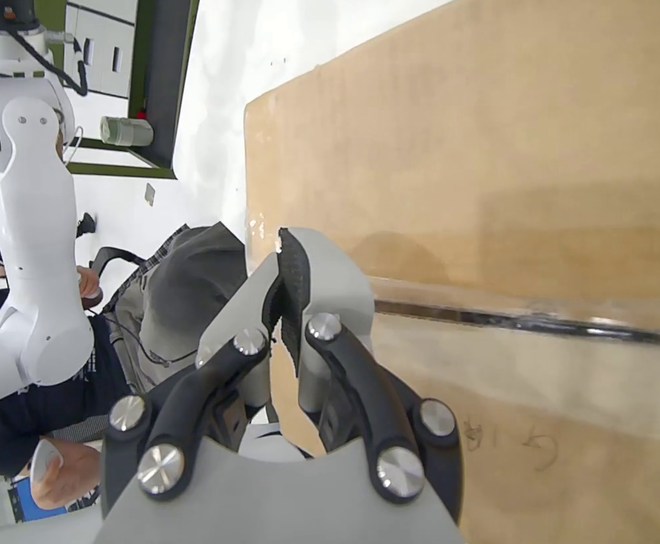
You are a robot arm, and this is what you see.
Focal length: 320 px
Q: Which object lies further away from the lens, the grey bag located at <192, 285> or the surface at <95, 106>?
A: the surface at <95, 106>
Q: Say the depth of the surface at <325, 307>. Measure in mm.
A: 97 millimetres
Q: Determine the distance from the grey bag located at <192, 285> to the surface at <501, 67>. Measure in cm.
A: 60.1 centimetres
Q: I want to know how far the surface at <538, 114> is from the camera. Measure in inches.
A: 4.0 inches
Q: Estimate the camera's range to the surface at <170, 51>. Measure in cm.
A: 77.3 centimetres
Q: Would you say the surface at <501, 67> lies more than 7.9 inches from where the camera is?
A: no
